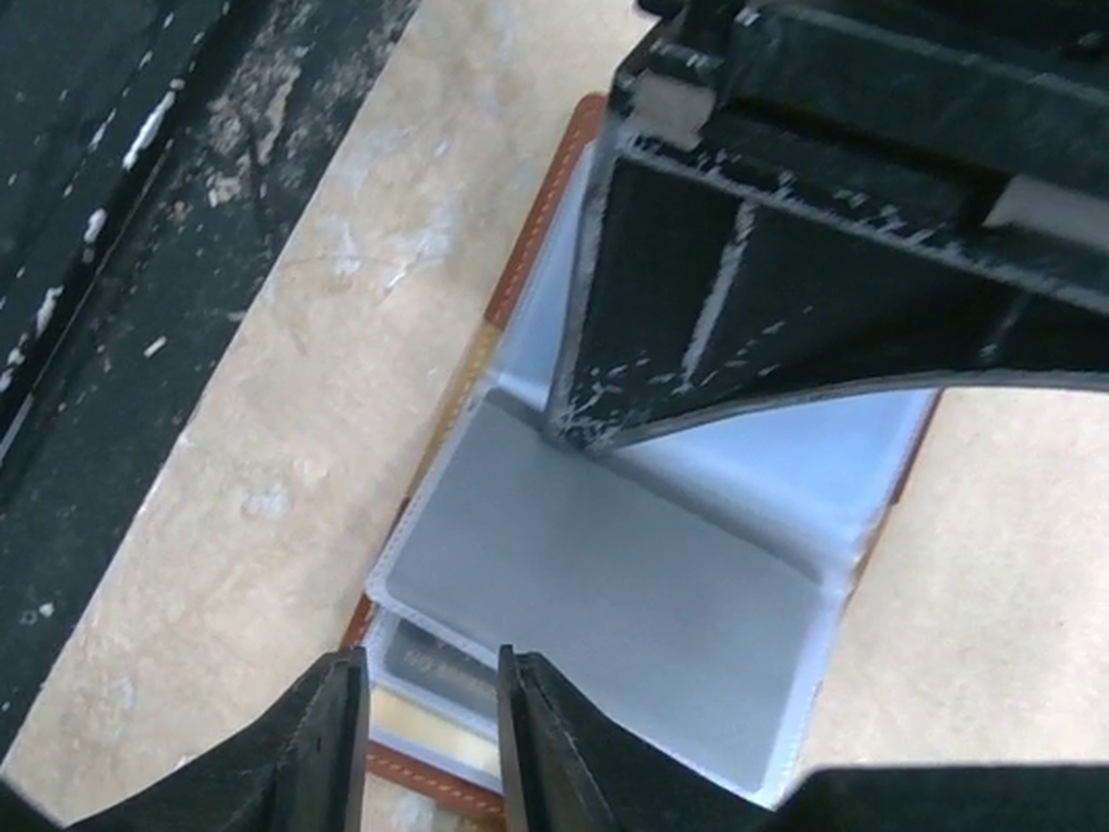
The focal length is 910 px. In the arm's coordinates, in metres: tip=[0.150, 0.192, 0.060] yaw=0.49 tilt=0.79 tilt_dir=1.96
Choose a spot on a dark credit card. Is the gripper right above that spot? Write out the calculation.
Dark credit card: at (447, 666)
Going straight down, the gripper lands at: (417, 596)
Offset right in the picture ≈ 0.007 m
Offset up in the picture ≈ -0.016 m
Picture right, in the arm's axes = (cos(yaw), sin(yaw)) = (cos(0.49), sin(0.49)) = (0.882, 0.471)
Picture up, in the arm's axes = (-sin(yaw), cos(yaw)) = (-0.471, 0.882)
Move = offset right * picture right + offset up * picture up = 0.007 * (0.882, 0.471) + (-0.016) * (-0.471, 0.882) = (0.014, -0.011) m
Goal = tip + move = (0.150, 0.192) + (0.014, -0.011) = (0.164, 0.181) m
Length of the move = sqrt(0.014^2 + (-0.011)^2) = 0.018 m
Lined up (within 0.02 m)? 0.018 < 0.02, so yes
